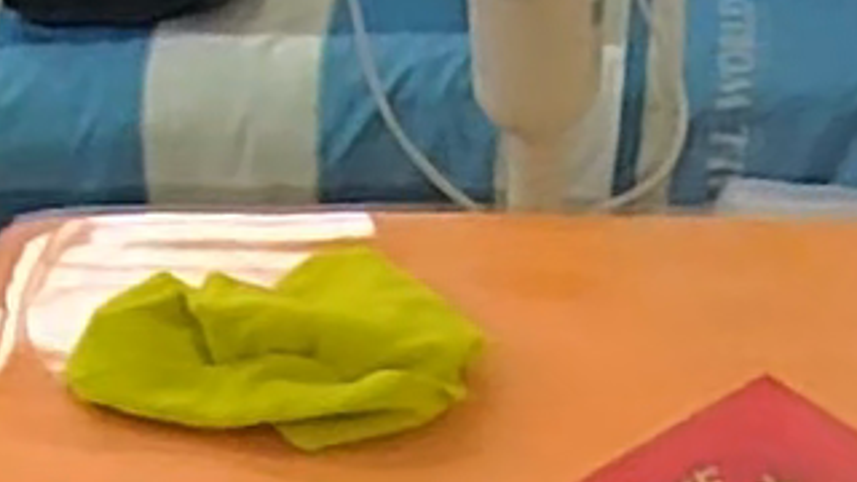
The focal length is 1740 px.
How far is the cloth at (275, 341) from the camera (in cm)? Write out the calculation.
Opposite edges: (69, 392), (478, 327)
Real span ≈ 19.4 cm
Span in the image = √((478 - 69)² + (392 - 327)²) = 414 px
Distance = focal length · real span / span in the image = 1740 · 19.4 / 414 = 81.5 cm
